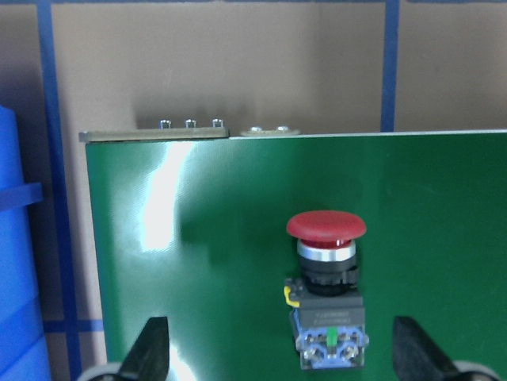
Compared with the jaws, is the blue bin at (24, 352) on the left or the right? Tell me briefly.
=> The blue bin at (24, 352) lies to the gripper's left.
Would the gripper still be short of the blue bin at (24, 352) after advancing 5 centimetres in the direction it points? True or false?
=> True.
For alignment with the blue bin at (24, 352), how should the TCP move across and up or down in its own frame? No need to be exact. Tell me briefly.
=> Go 0.17 metres left and 0.06 metres down.
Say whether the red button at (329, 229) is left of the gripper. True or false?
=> False.
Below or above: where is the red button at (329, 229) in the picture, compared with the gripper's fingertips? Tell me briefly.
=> In the picture, the red button at (329, 229) is above the gripper's fingertips.
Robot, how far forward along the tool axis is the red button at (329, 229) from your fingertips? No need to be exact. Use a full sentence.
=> To be level with the red button at (329, 229), the gripper must still advance 0.03 metres.
